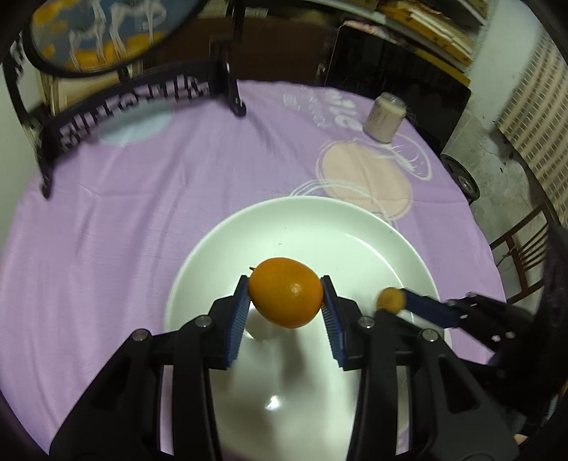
Query: Ignoring the half of the frame that the pale upturned cup at (383, 117) is missing from, which half remains to look at, right or left?
Result: right
Query: If the camera pans steadily, which direction, right or left, makes the black stand at (142, 81) drop out of view soonest?
Result: right
Query: If the camera rolled a half turn around its lens axis, which side of the image would the pale upturned cup at (383, 117) be on, left or right?
Result: left
Query: If the large smooth orange fruit at (285, 291) and the small fruit at (390, 300) got mixed up and traded places, where would the large smooth orange fruit at (285, 291) sit relative to the small fruit at (390, 300) afterward, left or right?
Result: right
Query: Leaving out the nearer of the large smooth orange fruit at (285, 291) and the pale upturned cup at (383, 117) to the camera, is the large smooth orange fruit at (285, 291) the one left?
Result: no
Query: To set a sponge in the opposite half of the image from the part of the purple cloth at (141, 198), should the robot put it in the left or right half?
Result: right
